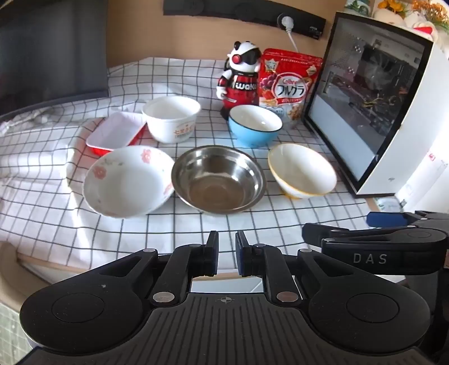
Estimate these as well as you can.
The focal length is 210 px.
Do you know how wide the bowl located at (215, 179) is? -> Approximately 16.9 cm.
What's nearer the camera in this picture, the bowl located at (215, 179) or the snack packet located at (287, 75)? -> The bowl is closer.
